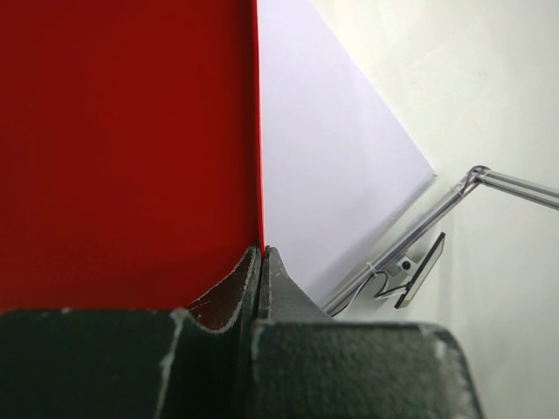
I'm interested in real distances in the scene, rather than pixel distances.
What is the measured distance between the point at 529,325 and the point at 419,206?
852 millimetres

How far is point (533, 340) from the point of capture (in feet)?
4.572

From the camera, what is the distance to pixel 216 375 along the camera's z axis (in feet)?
0.179

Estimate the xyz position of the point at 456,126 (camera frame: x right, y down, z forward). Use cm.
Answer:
(48.3, -23.2, 91.9)

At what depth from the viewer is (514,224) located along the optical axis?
3.740 feet

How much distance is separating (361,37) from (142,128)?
74.8 centimetres

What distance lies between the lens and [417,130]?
2.918ft

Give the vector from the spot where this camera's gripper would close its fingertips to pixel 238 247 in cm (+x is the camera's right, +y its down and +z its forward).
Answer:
(-1.2, -0.1, 0.7)

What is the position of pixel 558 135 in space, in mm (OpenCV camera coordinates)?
(848, -230, 1023)

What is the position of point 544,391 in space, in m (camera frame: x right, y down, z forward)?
(1.215, 0.820, 1.547)

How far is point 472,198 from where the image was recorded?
105.6cm

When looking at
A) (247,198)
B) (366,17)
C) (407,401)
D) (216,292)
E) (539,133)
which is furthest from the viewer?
(539,133)

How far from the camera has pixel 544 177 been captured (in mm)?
1066

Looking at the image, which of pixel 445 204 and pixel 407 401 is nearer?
pixel 407 401

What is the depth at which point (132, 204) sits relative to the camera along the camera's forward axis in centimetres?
16.2

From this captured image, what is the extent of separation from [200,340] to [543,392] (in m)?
2.096

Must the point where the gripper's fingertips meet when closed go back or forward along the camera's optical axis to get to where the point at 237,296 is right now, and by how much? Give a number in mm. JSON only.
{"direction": "back", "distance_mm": 61}

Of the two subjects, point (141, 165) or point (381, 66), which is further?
point (381, 66)

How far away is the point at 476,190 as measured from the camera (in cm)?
105.1

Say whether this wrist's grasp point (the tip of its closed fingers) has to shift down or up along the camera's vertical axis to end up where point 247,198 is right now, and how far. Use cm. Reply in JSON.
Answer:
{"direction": "up", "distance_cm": 2.4}

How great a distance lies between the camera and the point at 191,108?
0.159m

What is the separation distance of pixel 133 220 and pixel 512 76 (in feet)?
3.582

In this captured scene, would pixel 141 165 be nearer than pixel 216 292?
No

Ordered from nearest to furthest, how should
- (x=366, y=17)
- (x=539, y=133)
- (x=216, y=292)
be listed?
(x=216, y=292) → (x=366, y=17) → (x=539, y=133)

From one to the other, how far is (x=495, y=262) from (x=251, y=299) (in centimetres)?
134.0

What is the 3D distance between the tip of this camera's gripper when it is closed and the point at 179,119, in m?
0.073

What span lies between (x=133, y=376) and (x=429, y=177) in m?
1.021
